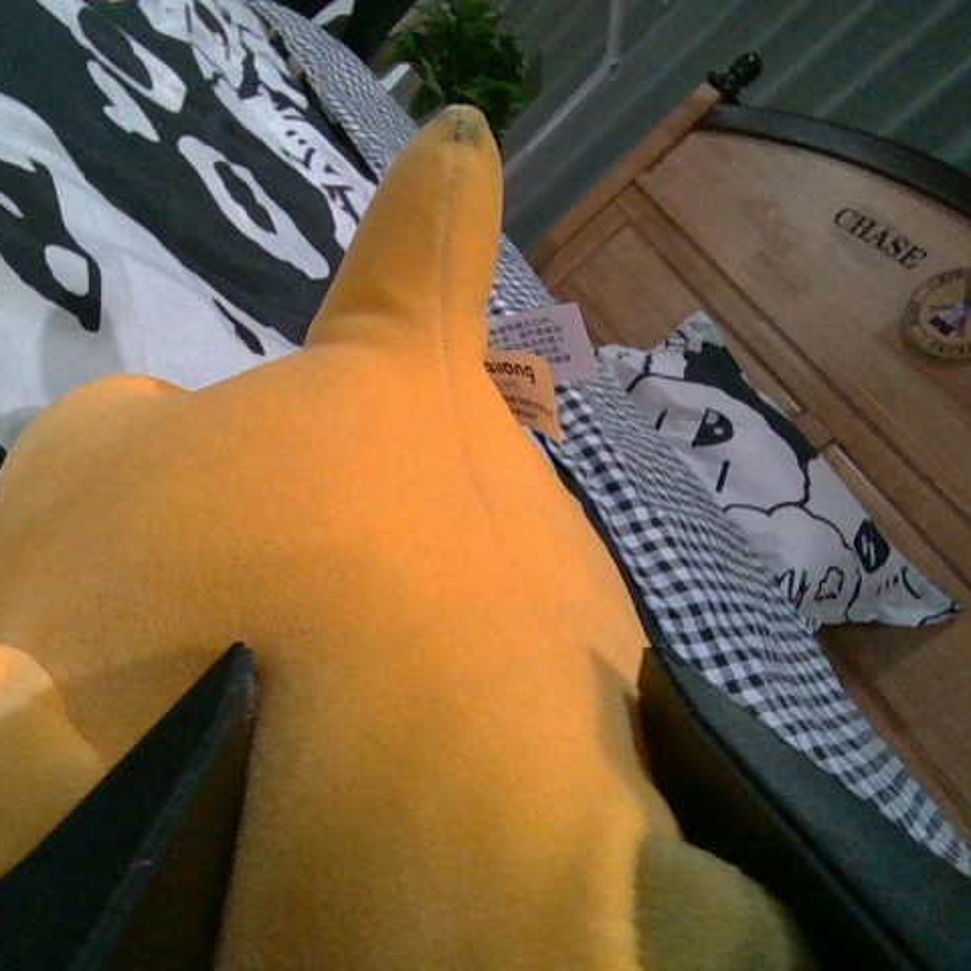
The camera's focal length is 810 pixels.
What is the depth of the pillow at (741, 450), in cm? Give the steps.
Actual span ≈ 61.7 cm
Opposite edges: (652, 348), (893, 626)
Span in pixels = √((893 − 652)² + (626 − 348)²) = 368 px
Distance = focal length × actual span / span in pixels = 810 × 61.7 / 368 = 135.8 cm
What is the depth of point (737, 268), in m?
1.608
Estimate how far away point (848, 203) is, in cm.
149.6
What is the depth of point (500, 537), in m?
0.118
